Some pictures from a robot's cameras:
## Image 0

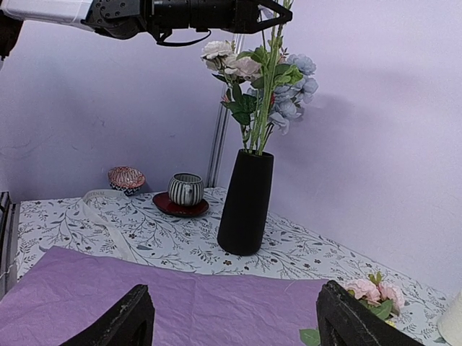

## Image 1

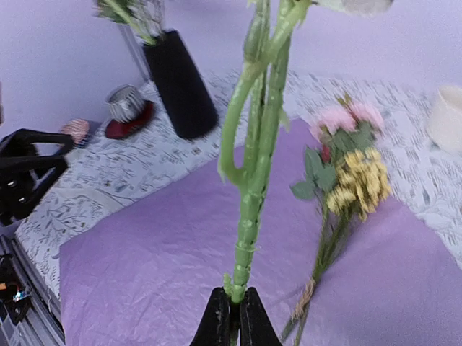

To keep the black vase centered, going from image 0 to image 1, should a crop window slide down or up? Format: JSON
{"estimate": "up"}

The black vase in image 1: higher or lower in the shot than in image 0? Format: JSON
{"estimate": "higher"}

